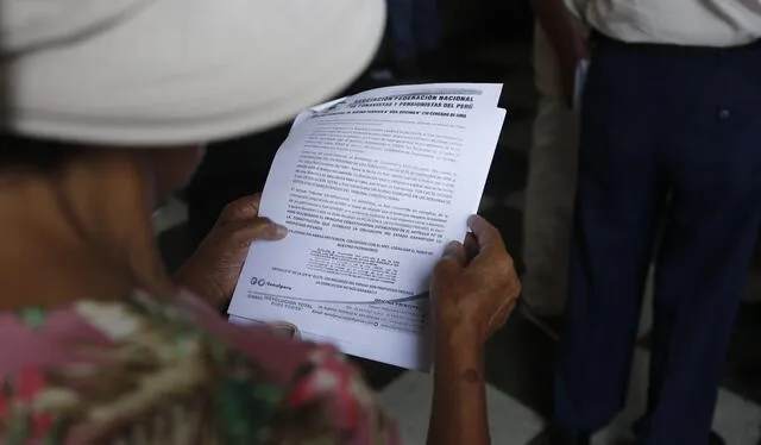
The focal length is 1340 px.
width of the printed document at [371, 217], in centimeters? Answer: I'd say 17.6 centimeters.
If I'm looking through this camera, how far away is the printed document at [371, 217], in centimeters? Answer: The printed document at [371, 217] sits about 123.3 centimeters away.
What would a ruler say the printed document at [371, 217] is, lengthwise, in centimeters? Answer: Best guess, 27.0 centimeters.
